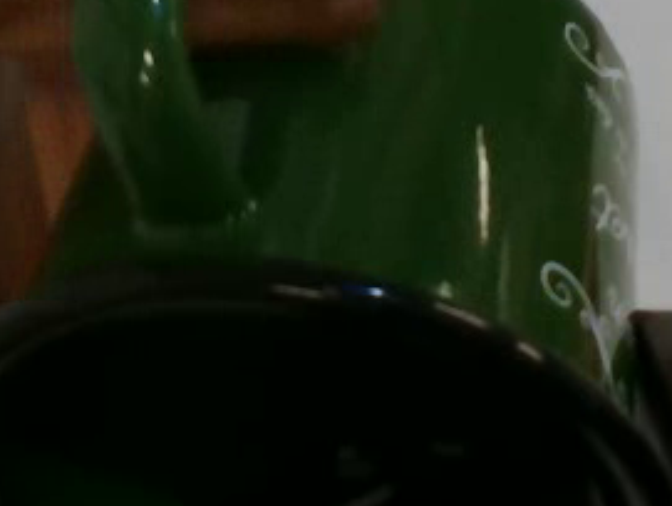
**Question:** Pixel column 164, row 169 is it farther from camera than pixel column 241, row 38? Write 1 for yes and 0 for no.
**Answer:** 0

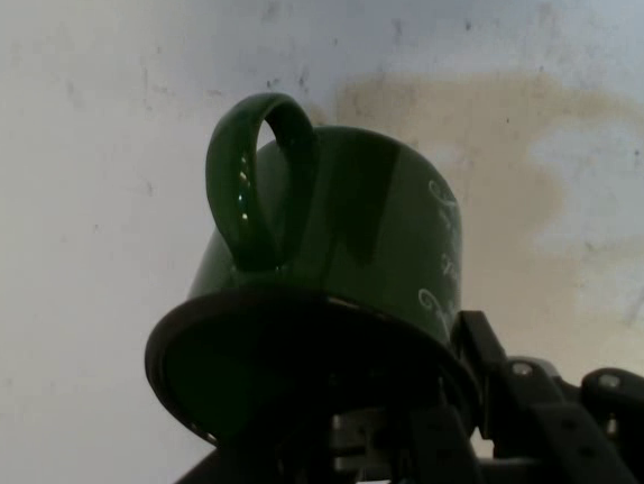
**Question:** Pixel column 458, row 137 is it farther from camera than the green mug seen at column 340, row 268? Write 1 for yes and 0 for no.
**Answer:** 1

